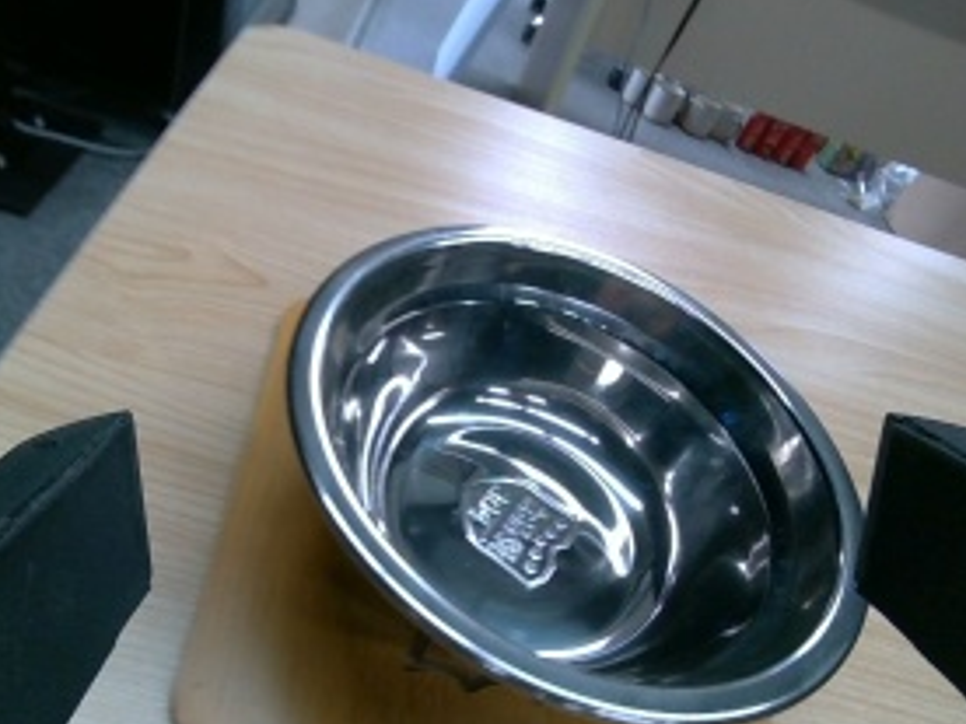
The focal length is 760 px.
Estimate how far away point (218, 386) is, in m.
0.212
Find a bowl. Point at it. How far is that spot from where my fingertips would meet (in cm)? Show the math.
Where the fingertips would meet: pixel (498, 449), depth ≈ 11.4 cm
Bowl: pixel (575, 470), depth ≈ 21.7 cm
Forward = object depth - fingertip depth = 21.7 - 11.4 = 10.3 cm
Right of the fingertips ≈ 3.1 cm
Down from the fingertips ≈ 1.3 cm
Total distance = √(forward² + right² + down²) = √(10.3² + 3.1² + 1.3²) = 10.8 cm
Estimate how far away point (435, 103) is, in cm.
37.0
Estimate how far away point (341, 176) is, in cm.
30.2
